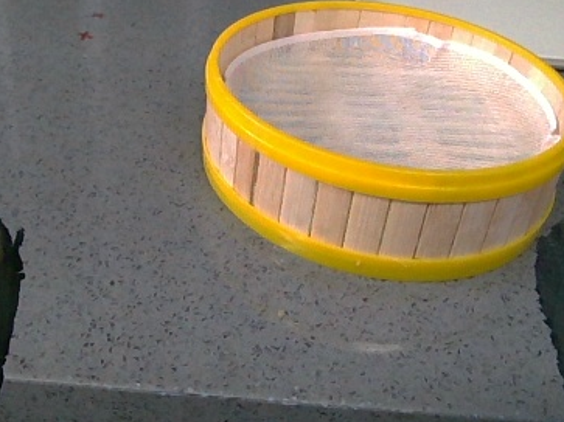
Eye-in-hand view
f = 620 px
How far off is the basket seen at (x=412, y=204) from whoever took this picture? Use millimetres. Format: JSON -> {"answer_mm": 290}
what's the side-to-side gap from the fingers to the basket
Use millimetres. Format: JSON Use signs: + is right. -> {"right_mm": 83}
